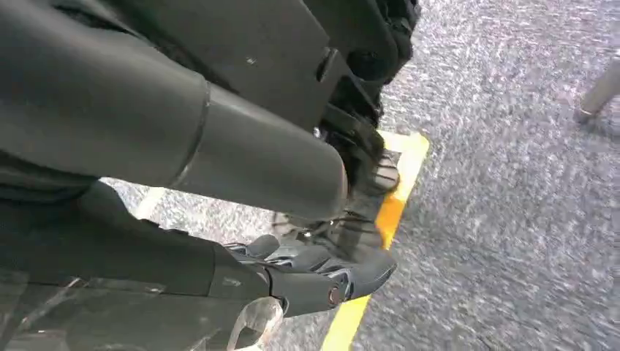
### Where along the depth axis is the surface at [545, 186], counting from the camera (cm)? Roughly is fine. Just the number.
66

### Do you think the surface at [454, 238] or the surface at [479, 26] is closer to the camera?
surface at [454, 238]

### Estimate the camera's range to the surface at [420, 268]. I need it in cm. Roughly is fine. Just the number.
66

